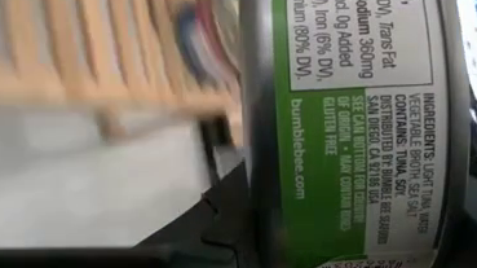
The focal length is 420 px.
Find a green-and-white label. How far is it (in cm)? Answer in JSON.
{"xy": [352, 78], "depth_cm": 6.5}
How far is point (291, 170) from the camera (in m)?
0.07
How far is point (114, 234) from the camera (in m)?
0.45
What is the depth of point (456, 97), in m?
0.07
